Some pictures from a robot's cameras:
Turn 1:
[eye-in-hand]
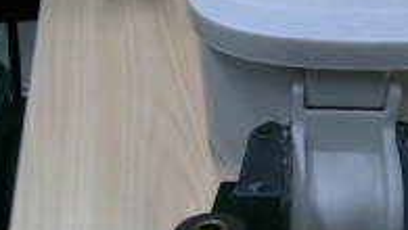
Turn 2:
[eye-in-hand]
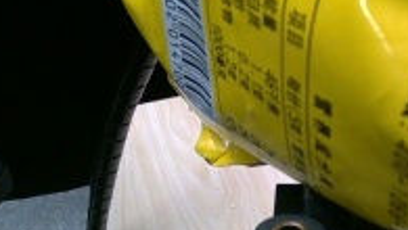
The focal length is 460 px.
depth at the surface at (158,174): 0.347 meters
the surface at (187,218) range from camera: 0.298 meters
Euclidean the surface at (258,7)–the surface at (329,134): 0.021 meters
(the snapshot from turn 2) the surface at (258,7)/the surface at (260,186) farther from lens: the surface at (260,186)
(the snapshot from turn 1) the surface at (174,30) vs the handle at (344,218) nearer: the handle at (344,218)
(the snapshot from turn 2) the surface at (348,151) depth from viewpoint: 0.062 meters
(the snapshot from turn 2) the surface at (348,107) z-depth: 0.058 meters
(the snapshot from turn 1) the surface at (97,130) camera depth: 0.251 meters
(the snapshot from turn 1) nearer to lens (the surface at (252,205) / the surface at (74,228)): the surface at (252,205)
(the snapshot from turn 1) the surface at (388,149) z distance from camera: 0.084 meters
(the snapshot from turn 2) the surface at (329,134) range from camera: 0.063 meters
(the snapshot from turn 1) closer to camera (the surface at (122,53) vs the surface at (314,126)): the surface at (314,126)
